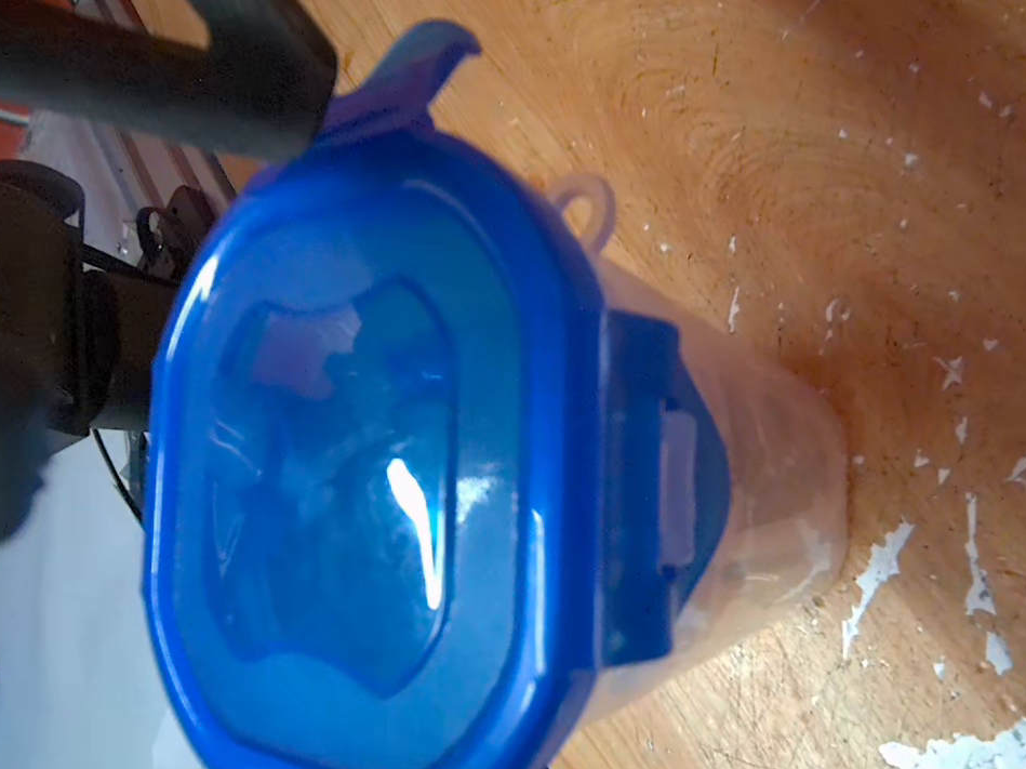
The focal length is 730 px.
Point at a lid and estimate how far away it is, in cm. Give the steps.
Location: (396, 599)
Opposite edges: (197, 746), (586, 256)
Apparent size = sqrt((586 - 197)^2 + (746 - 256)^2) = 626 px
True size: about 8.3 cm
Depth = focal length * true size / apparent size = 730 * 8.3 / 626 = 9.7 cm
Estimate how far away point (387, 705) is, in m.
0.088
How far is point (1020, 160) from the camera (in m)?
0.182
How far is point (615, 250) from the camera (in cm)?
24.4
